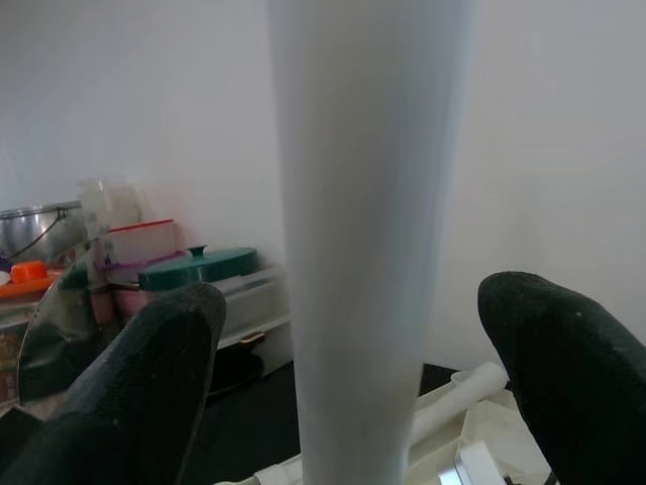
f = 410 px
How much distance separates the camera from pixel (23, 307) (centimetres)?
92.4 centimetres
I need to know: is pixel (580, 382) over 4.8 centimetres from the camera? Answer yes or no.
yes
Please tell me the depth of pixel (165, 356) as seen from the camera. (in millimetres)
69 millimetres
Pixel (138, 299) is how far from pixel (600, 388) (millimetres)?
1141 millimetres
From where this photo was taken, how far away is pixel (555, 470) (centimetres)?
7.5 centimetres
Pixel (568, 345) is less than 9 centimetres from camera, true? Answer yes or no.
yes
